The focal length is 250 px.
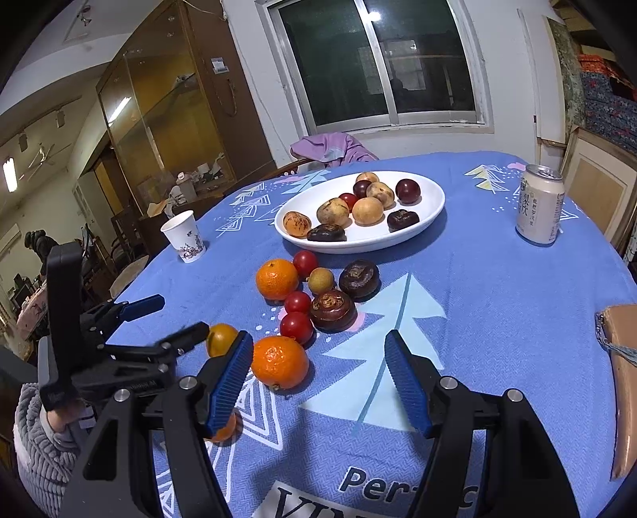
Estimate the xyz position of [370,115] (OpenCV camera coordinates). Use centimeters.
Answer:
(31.0, -96.3, 126.7)

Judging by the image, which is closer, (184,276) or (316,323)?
(316,323)

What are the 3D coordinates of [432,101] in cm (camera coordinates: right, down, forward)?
(64.9, -98.5, 106.0)

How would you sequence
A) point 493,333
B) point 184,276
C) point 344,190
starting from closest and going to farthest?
point 493,333
point 184,276
point 344,190

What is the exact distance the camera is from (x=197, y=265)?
0.407 metres

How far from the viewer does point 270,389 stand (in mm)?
188

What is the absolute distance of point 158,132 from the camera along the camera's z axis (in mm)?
1201

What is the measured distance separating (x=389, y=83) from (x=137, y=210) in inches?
82.36

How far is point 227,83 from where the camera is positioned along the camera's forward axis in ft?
3.295

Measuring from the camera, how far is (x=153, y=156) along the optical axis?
4.442 ft

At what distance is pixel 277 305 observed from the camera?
26.9cm

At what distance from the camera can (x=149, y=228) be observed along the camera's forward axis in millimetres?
1470

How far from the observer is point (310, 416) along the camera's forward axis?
0.525 ft

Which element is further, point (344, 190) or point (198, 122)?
point (198, 122)

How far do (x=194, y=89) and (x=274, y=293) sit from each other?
4.607 ft

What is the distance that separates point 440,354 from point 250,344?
5.69 inches

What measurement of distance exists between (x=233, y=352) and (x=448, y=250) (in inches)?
10.20

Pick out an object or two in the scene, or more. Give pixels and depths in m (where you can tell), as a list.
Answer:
- glass-fronted wooden cabinet (167, 119)
- round bench (497, 287): 0.198 m
- purple cloth (330, 149): 1.080 m
- dark sliding window (392, 67)
- white wall (513, 71)
